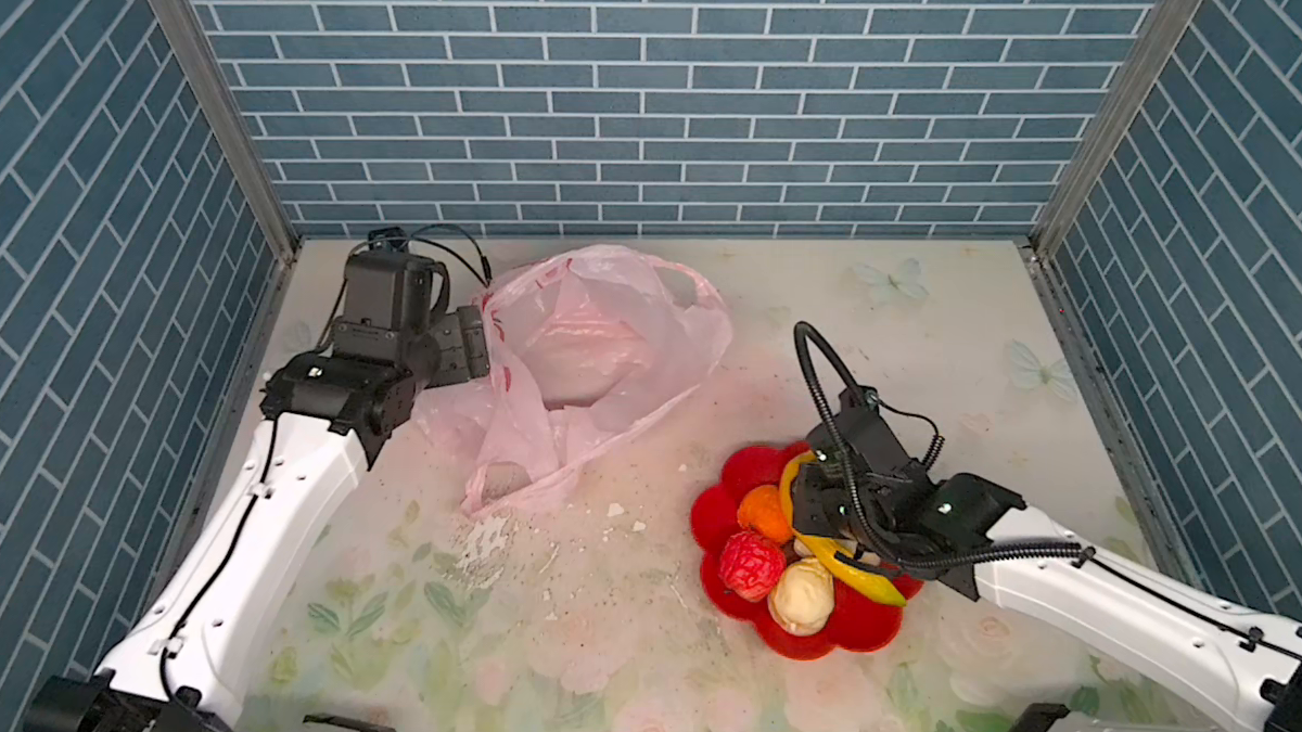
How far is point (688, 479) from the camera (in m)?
0.977
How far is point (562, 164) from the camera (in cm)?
116.6
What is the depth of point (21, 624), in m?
0.730
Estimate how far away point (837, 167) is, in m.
1.168
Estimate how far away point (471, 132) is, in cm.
111.8
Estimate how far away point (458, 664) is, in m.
0.841
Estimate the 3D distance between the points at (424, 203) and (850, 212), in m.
0.652
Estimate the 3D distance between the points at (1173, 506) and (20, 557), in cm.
126.3
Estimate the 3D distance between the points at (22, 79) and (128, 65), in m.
0.178
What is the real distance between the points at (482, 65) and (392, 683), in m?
0.737
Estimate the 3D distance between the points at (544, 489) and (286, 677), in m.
0.329
